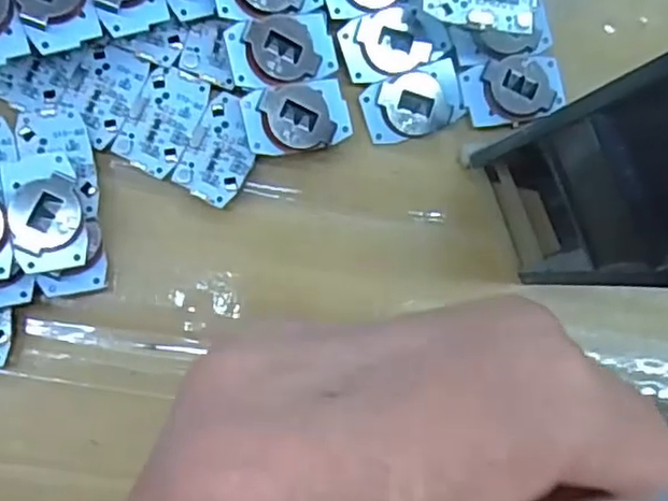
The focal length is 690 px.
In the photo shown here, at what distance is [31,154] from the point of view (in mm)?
180

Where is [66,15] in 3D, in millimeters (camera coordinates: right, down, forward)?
(-67, -59, 175)

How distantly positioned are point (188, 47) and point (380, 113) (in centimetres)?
5.6

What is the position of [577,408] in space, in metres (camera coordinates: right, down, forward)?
(0.033, 0.022, 0.095)

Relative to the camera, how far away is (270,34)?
183 mm

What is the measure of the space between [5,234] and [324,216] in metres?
0.082

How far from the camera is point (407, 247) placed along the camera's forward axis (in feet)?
0.647

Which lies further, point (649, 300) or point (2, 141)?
point (649, 300)

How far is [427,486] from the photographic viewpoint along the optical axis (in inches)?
3.52

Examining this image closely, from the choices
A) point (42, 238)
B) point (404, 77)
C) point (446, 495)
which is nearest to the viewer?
point (446, 495)

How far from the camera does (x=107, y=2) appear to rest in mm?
176

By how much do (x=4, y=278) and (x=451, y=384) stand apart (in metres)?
0.126

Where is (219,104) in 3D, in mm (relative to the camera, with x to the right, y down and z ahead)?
(-32, -41, 193)

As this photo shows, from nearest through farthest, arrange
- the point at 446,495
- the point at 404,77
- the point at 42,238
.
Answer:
the point at 446,495 → the point at 42,238 → the point at 404,77

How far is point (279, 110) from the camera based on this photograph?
18.2 centimetres

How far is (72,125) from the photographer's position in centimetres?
18.5

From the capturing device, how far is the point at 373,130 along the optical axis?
0.199 meters

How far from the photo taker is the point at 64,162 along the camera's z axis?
0.586ft

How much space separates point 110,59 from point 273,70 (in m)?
0.047

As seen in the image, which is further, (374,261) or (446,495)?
(374,261)

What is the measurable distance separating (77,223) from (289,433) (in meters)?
0.107

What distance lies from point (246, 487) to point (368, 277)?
113mm

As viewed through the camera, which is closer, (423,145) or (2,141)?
(2,141)
